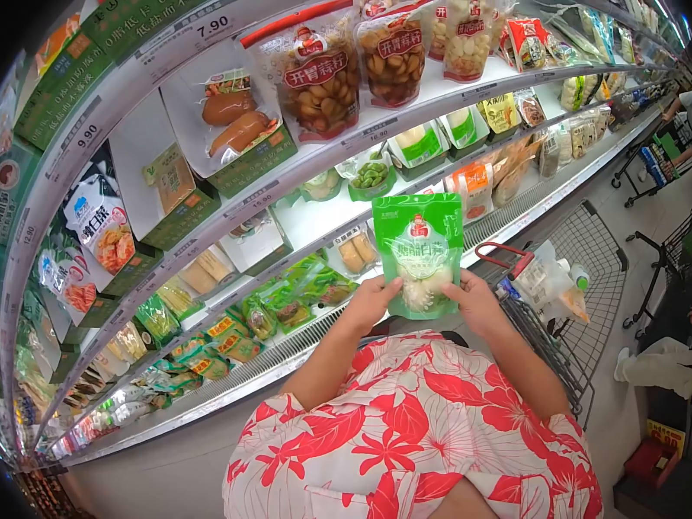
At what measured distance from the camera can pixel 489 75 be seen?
382 millimetres

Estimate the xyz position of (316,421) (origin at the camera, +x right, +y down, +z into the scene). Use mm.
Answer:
(-32, 165, 235)

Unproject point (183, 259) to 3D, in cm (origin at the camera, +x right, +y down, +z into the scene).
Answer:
(-28.1, -0.3, 39.8)

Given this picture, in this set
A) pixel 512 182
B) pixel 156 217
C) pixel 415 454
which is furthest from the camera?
pixel 512 182

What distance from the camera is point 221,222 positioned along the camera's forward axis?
384 mm

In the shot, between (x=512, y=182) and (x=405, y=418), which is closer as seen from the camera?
(x=405, y=418)

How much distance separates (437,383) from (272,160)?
382 millimetres

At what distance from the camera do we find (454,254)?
0.414 m

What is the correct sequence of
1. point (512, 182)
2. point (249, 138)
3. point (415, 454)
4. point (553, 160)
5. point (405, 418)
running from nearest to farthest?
point (415, 454) < point (405, 418) < point (249, 138) < point (512, 182) < point (553, 160)

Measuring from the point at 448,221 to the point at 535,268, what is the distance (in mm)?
654

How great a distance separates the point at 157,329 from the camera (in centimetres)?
68.6

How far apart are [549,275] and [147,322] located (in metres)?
1.411

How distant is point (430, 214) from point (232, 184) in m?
0.315

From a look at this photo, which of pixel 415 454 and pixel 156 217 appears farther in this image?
pixel 156 217

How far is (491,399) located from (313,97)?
0.448 meters

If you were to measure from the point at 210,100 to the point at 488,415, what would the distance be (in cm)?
64.7

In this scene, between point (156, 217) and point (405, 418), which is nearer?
point (405, 418)

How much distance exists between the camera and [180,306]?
2.289ft

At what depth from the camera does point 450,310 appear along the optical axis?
1.401ft

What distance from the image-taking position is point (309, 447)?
197mm

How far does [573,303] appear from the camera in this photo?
2.409 feet

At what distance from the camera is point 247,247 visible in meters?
0.698

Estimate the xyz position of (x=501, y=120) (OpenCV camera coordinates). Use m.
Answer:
(0.445, -0.416, 0.607)
